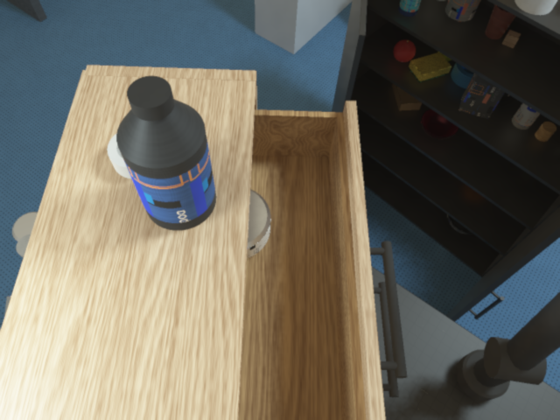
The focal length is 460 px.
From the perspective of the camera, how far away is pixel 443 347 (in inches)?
29.28

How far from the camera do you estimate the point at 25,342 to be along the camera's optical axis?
36.7cm

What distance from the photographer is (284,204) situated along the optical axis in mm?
572

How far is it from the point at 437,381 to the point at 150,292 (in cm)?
51.9

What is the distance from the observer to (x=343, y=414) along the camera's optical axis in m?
0.44

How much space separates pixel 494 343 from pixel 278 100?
1815mm

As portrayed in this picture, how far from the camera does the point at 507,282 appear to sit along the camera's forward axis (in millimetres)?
1821

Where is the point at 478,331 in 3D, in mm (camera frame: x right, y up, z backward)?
(736, -450, -1719)

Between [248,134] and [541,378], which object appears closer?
[248,134]

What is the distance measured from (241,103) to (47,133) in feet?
6.30

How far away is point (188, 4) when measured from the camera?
2596 millimetres

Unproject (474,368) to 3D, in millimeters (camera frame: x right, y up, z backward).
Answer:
(291, -237, -691)

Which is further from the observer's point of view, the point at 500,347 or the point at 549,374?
the point at 549,374

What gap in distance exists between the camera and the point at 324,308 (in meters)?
0.51

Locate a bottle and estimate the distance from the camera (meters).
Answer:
[167, 156], 0.334 meters

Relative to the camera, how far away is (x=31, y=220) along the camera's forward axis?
68.3 centimetres

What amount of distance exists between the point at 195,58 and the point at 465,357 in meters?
2.08

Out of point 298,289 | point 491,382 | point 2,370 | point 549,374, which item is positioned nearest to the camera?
point 2,370
